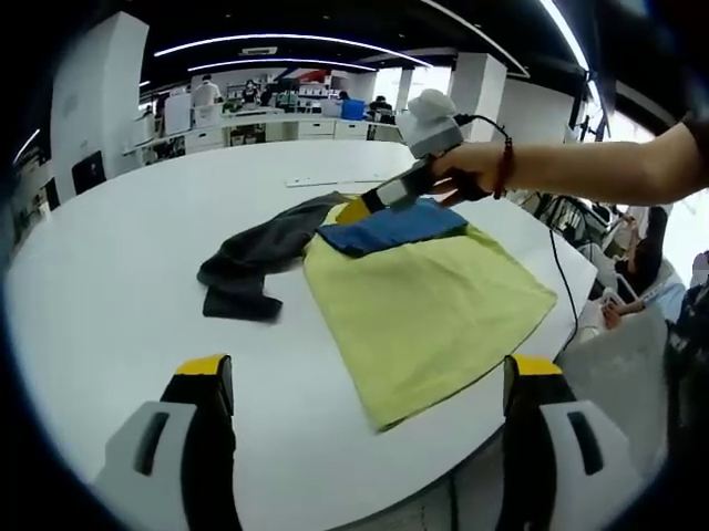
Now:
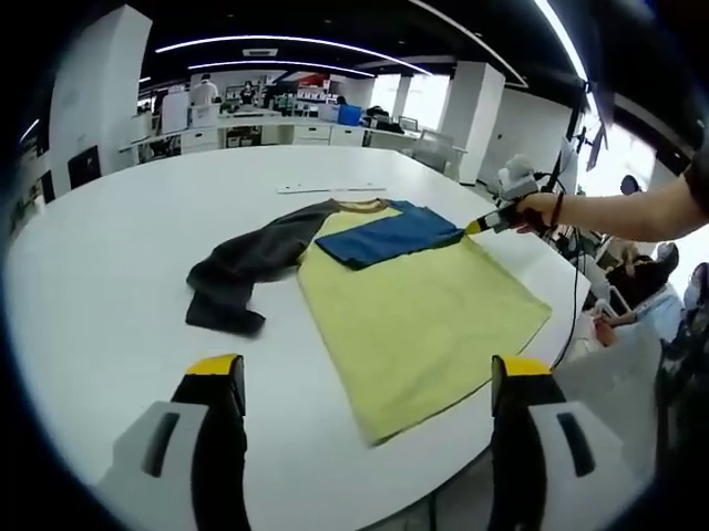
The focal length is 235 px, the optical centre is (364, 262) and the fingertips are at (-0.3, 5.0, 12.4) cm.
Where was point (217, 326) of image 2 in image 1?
[235, 316]
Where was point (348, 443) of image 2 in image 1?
[355, 429]
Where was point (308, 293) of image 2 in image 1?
[313, 283]
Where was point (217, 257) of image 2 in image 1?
[225, 251]
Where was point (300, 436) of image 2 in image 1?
[309, 423]
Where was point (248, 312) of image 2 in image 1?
[267, 299]
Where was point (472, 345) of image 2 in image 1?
[478, 331]
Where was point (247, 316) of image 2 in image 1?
[265, 304]
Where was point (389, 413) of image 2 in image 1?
[396, 398]
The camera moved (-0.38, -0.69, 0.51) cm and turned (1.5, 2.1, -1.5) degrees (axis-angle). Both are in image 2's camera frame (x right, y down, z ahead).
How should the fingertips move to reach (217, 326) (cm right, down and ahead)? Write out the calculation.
Match in image 1: (235, 316)
Lens distortion: too large to triangulate
Depth ≈ 21.1 cm
Right of the camera ≈ -16.0 cm
Down from the camera ≈ 7.0 cm
Offset = (right, down, depth) − fingertips = (-16.0, 7.0, 21.1) − (-0.3, 5.0, 12.4) = (-15.7, 2.0, 8.7) cm
Is that point where the fingertips would close? no
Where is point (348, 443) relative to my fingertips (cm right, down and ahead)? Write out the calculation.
Match in image 1: (355, 429)
Lens distortion: too large to triangulate
Depth ≈ 15.0 cm
Right of the camera ≈ -1.3 cm
Down from the camera ≈ 14.9 cm
Offset = (right, down, depth) − fingertips = (-1.3, 14.9, 15.0) − (-0.3, 5.0, 12.4) = (-1.0, 9.9, 2.6) cm
Is that point where the fingertips would close? no
